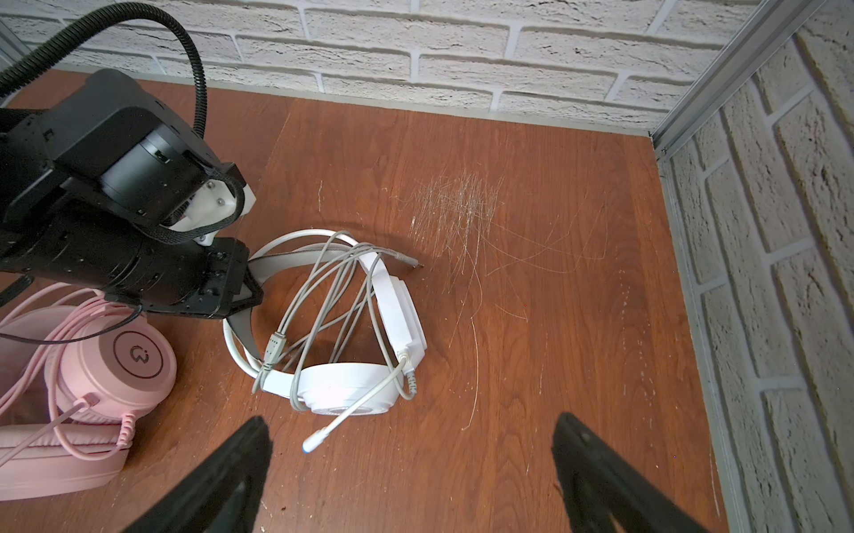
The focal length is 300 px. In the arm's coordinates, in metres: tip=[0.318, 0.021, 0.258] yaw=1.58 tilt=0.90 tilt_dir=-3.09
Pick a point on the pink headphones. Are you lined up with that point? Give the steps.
Pink headphones: pixel (108, 380)
Where the gripper would land if it went straight down: (417, 413)
Error right in the image ≈ -0.271 m
Error up in the image ≈ 0.026 m
Image right, in the arm's axes = (cos(yaw), sin(yaw)) = (cos(1.58), sin(1.58)) = (-0.009, 1.000)
Image up, in the arm's axes = (-sin(yaw), cos(yaw)) = (-1.000, -0.009)
Move = error right × image right + error up × image up = -0.271 × (-0.009, 1.000) + 0.026 × (-1.000, -0.009) = (-0.024, -0.271) m
Goal = tip + move = (0.318, 0.021) + (-0.024, -0.271) = (0.294, -0.250) m
Distance to move = √((-0.024)² + (-0.271)²) = 0.272 m
Lined up (within 0.02 m)? 0.272 ≥ 0.02, so no
